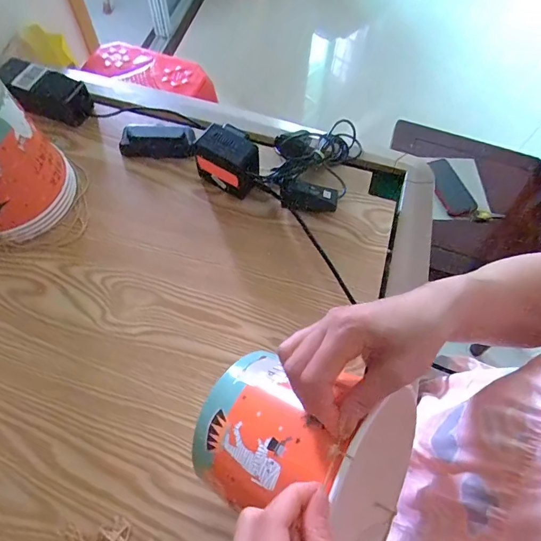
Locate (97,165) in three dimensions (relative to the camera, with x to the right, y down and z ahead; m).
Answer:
(-0.257, -0.155, 0.602)

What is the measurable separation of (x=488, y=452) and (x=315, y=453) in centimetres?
13.7

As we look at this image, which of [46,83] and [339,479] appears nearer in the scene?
[339,479]

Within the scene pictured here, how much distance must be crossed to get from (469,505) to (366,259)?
30.2cm

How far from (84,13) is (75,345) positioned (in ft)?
4.14

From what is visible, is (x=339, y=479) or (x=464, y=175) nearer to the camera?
(x=339, y=479)

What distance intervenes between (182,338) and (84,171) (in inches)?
11.96

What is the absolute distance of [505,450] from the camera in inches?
11.35

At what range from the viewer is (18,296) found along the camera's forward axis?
19.47 inches

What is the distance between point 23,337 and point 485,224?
0.96 meters

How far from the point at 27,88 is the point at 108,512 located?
1.893 ft

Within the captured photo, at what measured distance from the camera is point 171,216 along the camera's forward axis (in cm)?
55.8

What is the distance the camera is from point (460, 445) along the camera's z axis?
0.33 meters

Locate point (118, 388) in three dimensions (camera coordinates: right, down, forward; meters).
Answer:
(-0.170, 0.132, 0.453)

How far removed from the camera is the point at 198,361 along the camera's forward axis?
467mm

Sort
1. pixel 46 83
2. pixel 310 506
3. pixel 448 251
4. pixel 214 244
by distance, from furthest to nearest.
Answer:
pixel 448 251 → pixel 46 83 → pixel 214 244 → pixel 310 506

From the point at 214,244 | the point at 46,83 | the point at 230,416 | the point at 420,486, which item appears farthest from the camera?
the point at 46,83

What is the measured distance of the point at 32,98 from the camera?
0.60 m

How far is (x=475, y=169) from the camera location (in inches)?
40.74

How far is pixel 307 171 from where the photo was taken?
0.57 metres

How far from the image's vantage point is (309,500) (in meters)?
0.24

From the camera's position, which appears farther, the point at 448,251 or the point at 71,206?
the point at 448,251

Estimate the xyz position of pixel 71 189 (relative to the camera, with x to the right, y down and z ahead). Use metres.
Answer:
(-0.276, -0.112, 0.562)
